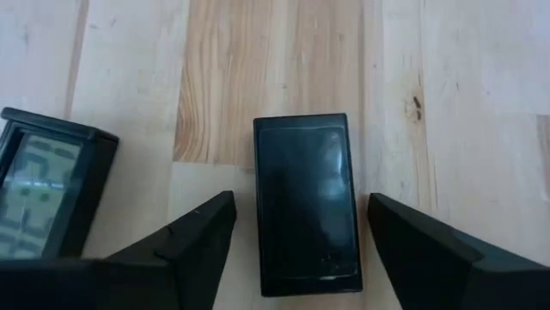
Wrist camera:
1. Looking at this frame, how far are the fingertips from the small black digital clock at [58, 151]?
about 9 centimeters
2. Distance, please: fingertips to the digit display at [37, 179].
about 9 centimeters
